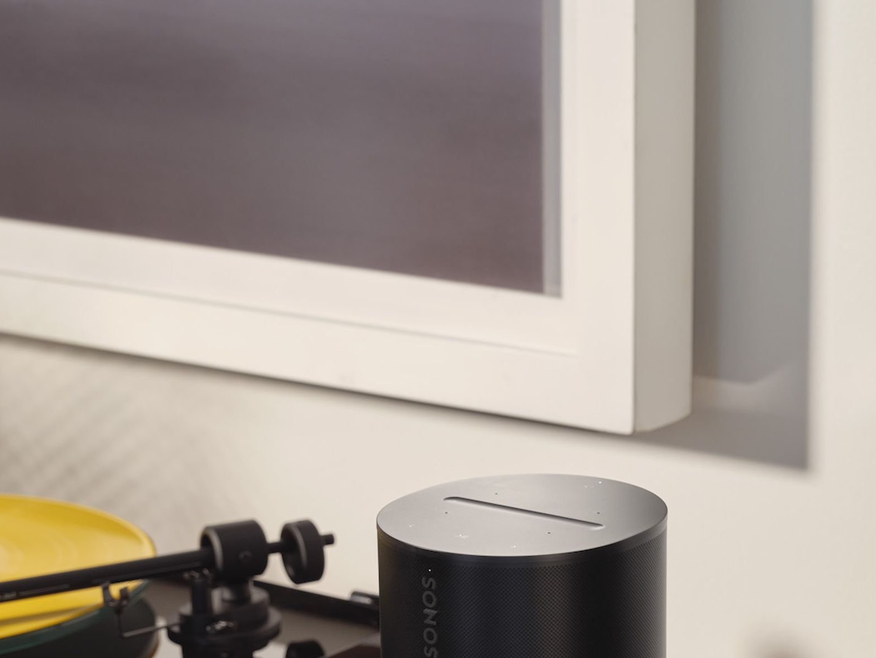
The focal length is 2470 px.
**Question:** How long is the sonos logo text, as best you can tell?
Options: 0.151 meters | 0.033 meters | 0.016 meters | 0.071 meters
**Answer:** 0.033 meters

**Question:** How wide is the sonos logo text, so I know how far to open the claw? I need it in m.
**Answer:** 0.007 meters

